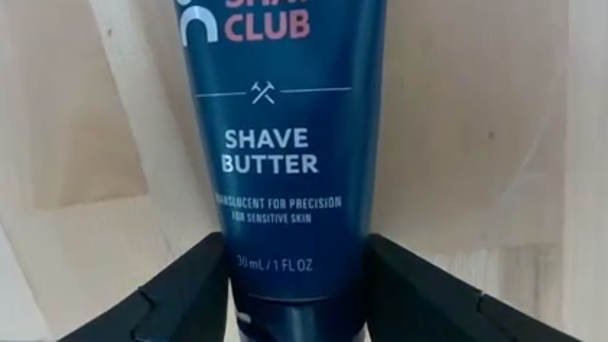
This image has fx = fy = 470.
- camera depth of point (302, 162): 8.0 centimetres.
- depth to point (545, 166): 10.4 centimetres.
- farther one between point (227, 88) and point (514, 209): Point (514, 209).
- est. distance point (545, 166) to point (227, 88): 7.0 centimetres.
